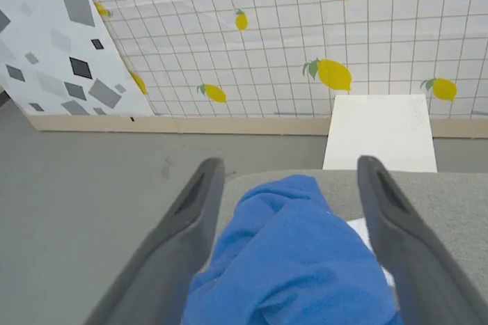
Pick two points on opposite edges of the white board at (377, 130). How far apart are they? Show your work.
Actual size ≈ 19.4 cm
Endpoints: (329, 130), (431, 130)
Size in the image = 431 - 329 = 102 px
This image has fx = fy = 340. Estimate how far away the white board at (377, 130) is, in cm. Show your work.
Depth = focal length × actual size / size in the image = 340 × 19.4 / 102 = 64.7 cm
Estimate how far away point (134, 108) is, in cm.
95.3
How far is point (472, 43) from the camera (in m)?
0.638
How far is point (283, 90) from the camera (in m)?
0.808
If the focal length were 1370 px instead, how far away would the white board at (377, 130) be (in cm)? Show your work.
Depth = focal length × actual size / size in the image = 1370 × 19.4 / 102 = 260.6 cm
